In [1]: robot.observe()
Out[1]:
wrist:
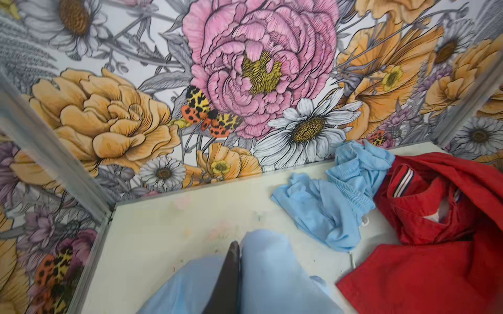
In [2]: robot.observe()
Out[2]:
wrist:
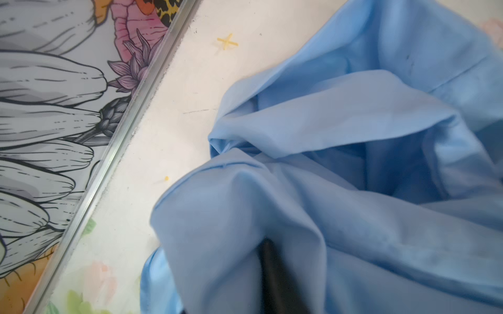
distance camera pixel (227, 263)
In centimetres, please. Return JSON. {"value_cm": 7.0}
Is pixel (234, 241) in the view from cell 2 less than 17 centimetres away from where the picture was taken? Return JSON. {"value": true}
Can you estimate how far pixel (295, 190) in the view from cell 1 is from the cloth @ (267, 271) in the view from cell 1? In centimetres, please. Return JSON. {"value_cm": 45.3}
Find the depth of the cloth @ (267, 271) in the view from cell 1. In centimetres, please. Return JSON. {"value_cm": 7.4}
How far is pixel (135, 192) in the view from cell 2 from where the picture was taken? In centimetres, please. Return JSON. {"value_cm": 18.8}
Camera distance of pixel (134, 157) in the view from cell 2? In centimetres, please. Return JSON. {"value_cm": 19.0}
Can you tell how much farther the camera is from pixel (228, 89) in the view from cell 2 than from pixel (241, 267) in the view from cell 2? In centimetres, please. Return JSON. {"value_cm": 11.4}
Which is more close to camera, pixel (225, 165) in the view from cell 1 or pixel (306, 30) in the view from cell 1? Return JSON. {"value": "pixel (306, 30) in the view from cell 1"}
